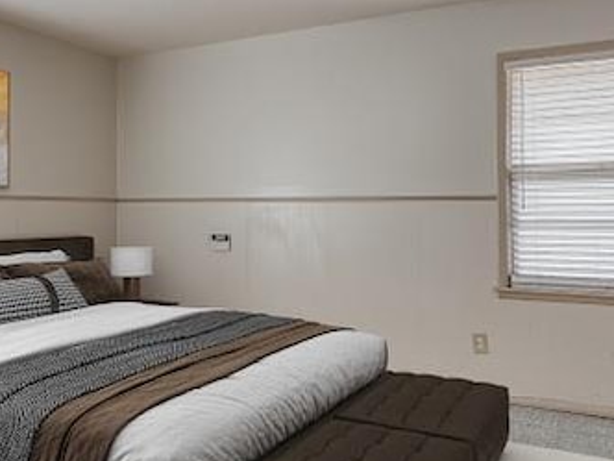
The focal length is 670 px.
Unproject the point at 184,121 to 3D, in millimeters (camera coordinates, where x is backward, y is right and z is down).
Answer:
(-5462, -1029, -910)

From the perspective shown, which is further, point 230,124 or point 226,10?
point 230,124

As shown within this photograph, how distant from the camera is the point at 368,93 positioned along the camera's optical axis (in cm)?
481

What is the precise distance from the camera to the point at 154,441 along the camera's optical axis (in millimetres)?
2088

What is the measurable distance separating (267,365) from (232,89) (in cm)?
295

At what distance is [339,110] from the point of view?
193 inches

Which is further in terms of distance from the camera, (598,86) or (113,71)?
(113,71)

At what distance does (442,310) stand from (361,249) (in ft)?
2.27

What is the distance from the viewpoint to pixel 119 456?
2.08 meters

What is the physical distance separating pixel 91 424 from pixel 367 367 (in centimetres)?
157

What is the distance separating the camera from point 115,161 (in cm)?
572

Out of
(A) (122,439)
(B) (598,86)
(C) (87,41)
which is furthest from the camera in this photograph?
(C) (87,41)

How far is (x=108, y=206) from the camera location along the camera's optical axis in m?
5.67

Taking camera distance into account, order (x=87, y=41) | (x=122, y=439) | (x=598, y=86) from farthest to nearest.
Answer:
(x=87, y=41) > (x=598, y=86) > (x=122, y=439)

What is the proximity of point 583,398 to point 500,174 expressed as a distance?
1.44 meters

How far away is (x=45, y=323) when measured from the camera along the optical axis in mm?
3547

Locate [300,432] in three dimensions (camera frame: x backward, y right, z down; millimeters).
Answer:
(-2724, -35, 793)

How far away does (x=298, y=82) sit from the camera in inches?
198

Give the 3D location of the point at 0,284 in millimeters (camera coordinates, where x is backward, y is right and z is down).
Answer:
(-3653, -1732, 305)

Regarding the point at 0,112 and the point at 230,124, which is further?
the point at 230,124

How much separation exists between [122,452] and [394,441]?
1.03 metres

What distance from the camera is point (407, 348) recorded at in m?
4.78

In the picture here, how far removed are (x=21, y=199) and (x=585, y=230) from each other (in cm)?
380
